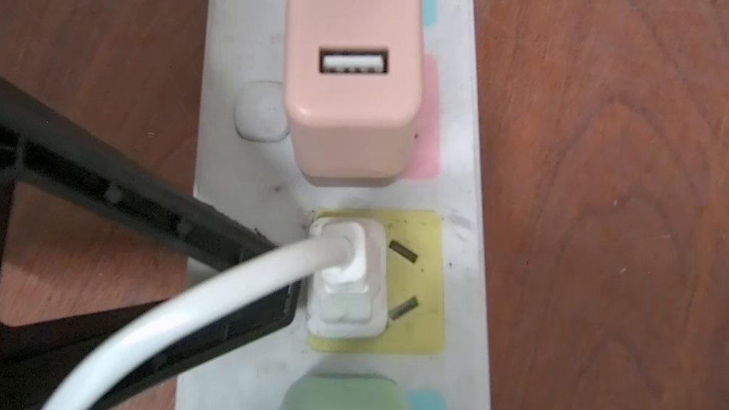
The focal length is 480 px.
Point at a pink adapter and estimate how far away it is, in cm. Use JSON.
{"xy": [353, 19], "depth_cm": 9.3}
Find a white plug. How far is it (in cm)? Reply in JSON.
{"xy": [349, 312], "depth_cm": 11.2}
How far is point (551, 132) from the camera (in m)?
0.162
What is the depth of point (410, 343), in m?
0.121
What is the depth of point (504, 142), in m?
0.162
